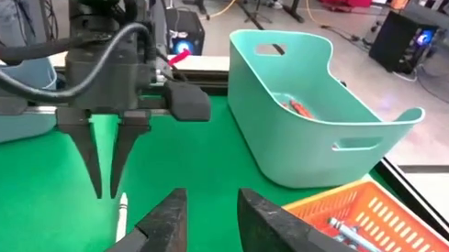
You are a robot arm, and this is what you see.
Check whether the orange tray at 359,202 sits less than 73 cm away from the jaw tips. Return JSON.
Answer:
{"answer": true}
